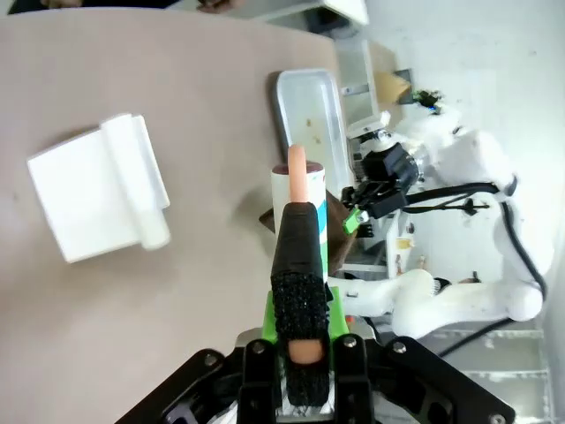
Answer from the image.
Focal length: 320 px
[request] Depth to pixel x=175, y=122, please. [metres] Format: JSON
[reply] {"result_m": 0.367}
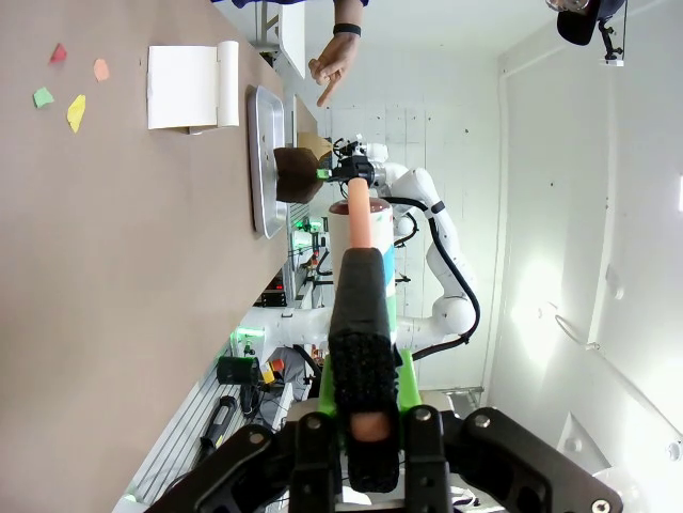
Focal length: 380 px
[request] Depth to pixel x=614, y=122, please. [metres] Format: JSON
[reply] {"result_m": 1.928}
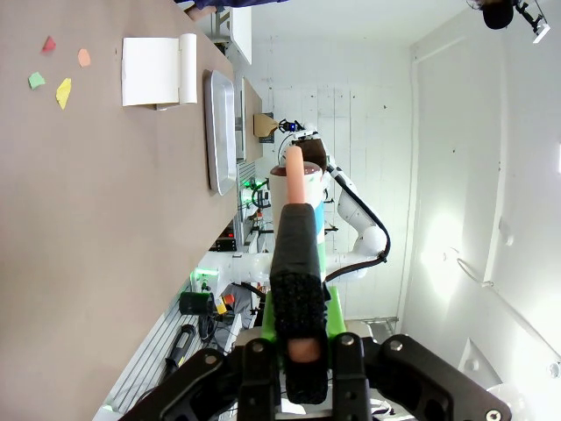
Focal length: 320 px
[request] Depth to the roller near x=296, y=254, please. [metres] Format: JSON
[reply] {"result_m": 0.118}
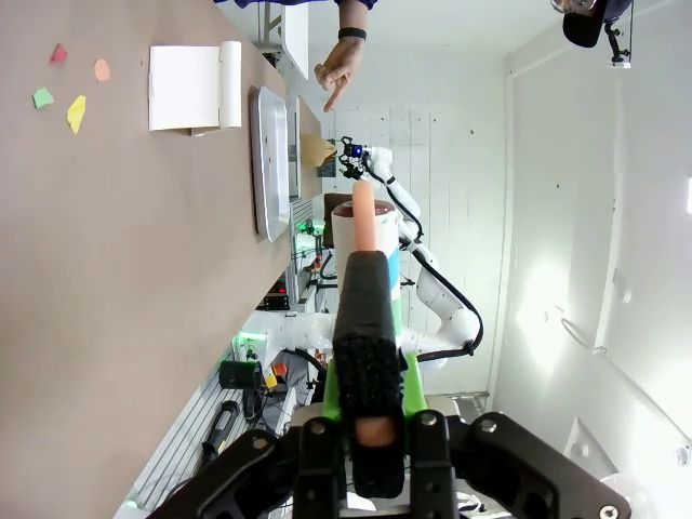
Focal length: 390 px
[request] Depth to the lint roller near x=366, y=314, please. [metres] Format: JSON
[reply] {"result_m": 0.119}
